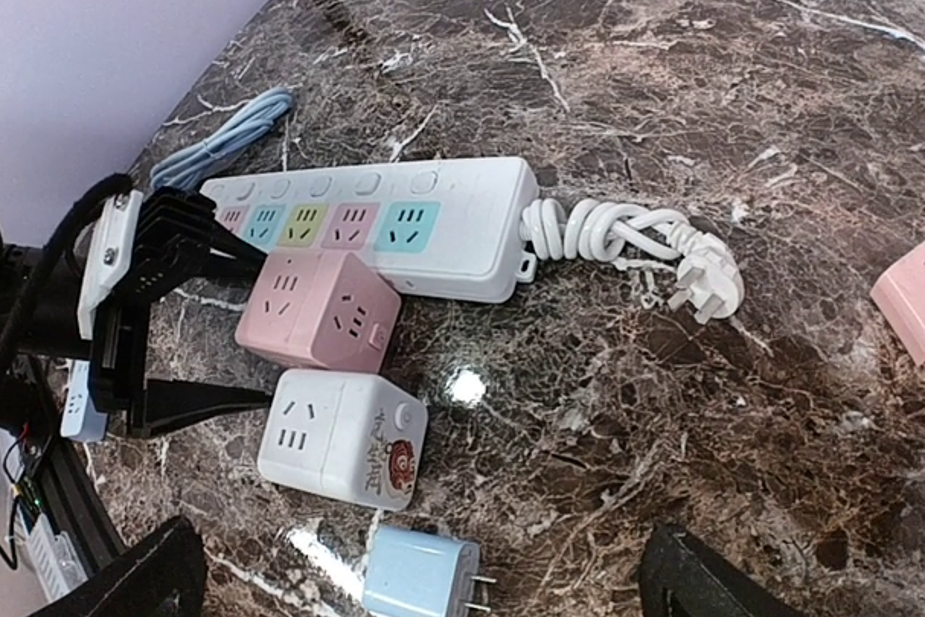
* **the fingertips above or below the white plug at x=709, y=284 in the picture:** below
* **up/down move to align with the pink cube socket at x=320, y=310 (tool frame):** down by 0.03 m
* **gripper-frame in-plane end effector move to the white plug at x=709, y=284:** right by 0.13 m; up by 0.00 m
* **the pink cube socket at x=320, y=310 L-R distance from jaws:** left by 0.05 m
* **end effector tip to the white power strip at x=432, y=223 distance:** 0.21 m
